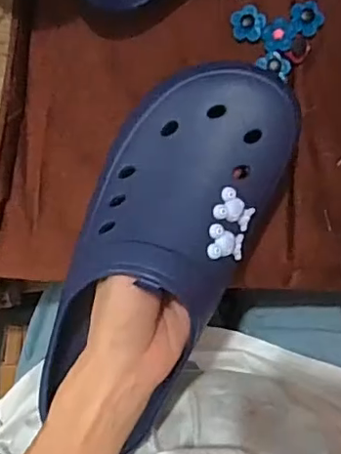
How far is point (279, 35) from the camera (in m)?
0.41
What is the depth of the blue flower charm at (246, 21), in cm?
41.2
